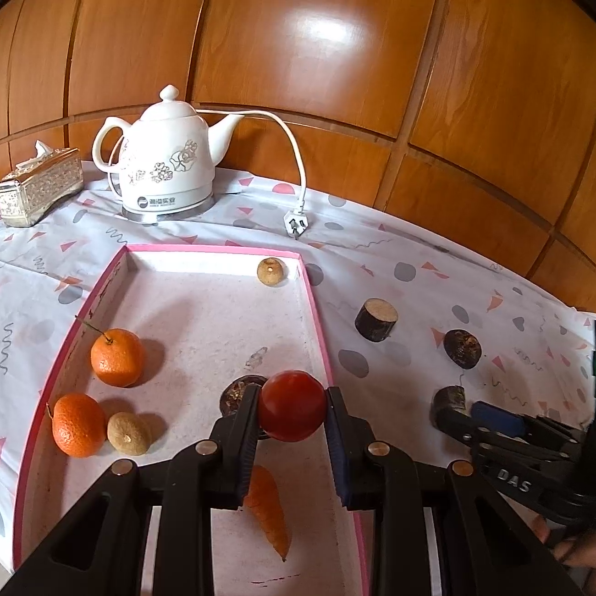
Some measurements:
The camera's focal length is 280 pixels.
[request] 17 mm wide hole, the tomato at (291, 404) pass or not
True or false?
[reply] false
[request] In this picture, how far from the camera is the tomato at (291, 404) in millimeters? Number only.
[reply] 104
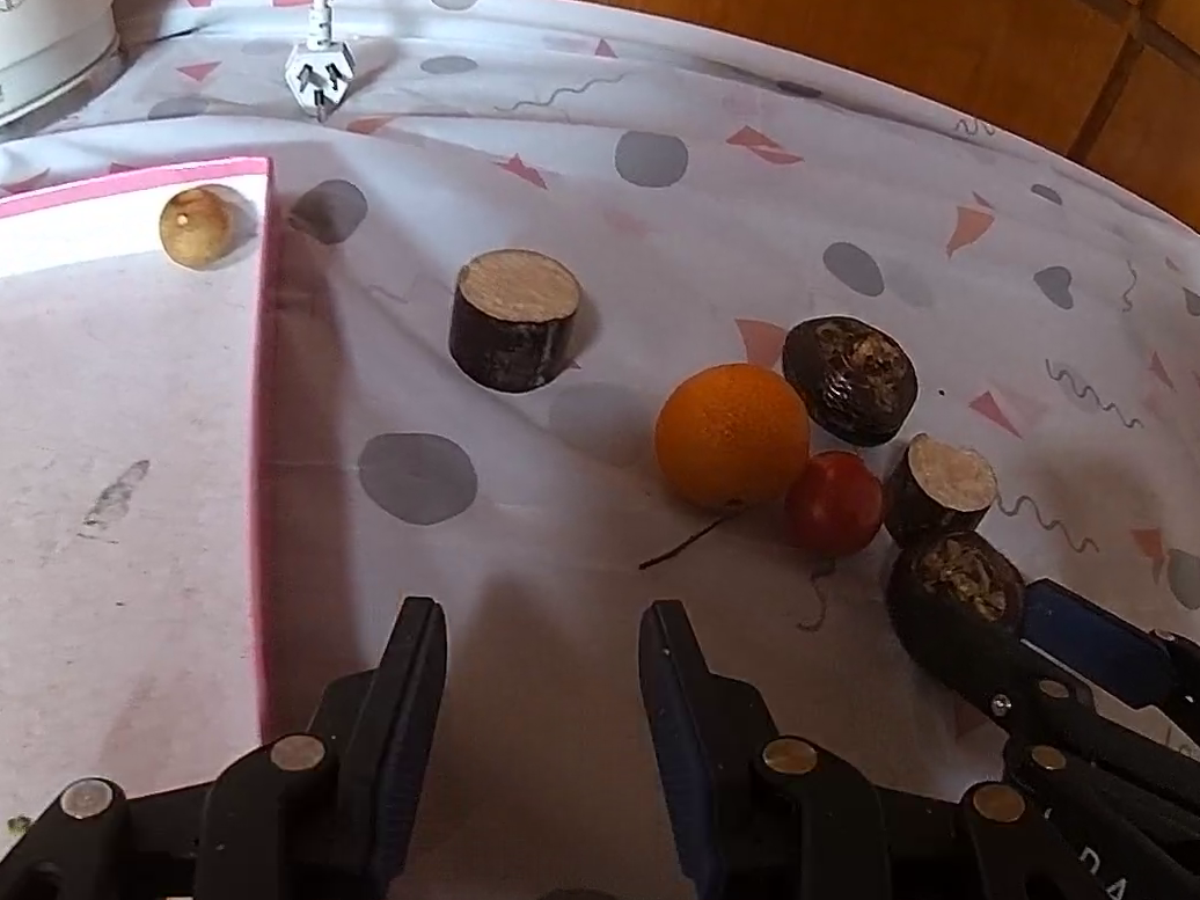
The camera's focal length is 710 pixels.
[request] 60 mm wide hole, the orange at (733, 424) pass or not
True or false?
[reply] true
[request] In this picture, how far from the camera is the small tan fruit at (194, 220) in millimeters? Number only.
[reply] 200
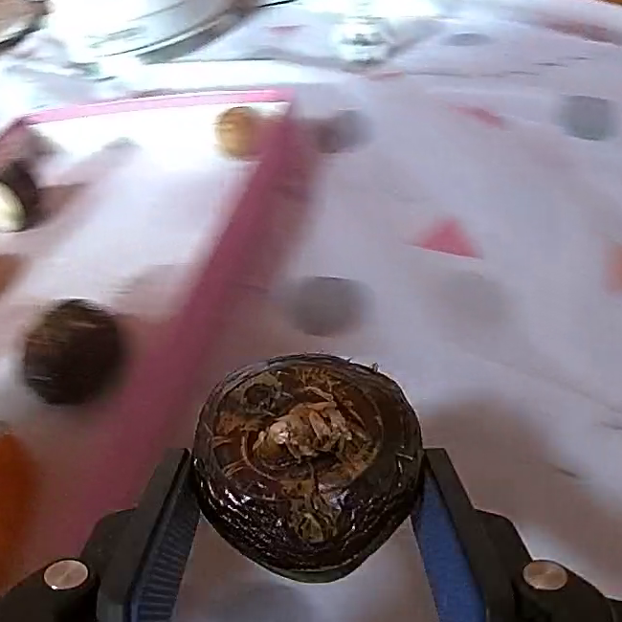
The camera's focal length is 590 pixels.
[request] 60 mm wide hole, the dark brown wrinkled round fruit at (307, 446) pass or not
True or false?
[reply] true
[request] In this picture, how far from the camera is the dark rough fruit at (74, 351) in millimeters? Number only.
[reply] 188
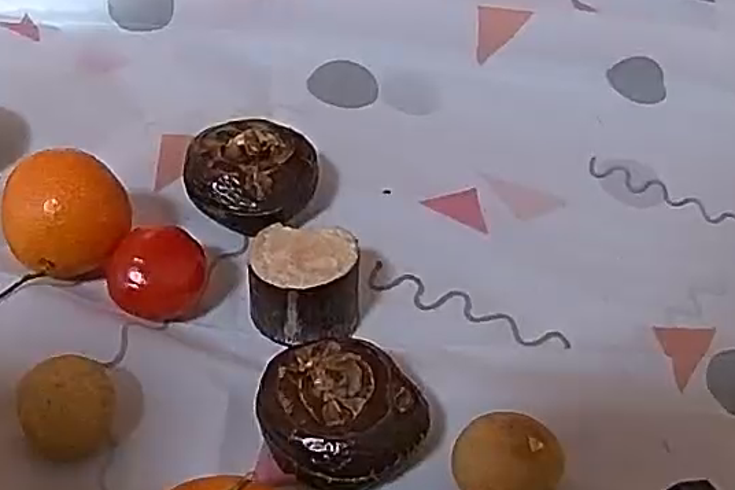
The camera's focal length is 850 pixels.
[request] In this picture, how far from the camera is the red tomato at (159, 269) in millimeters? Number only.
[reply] 242
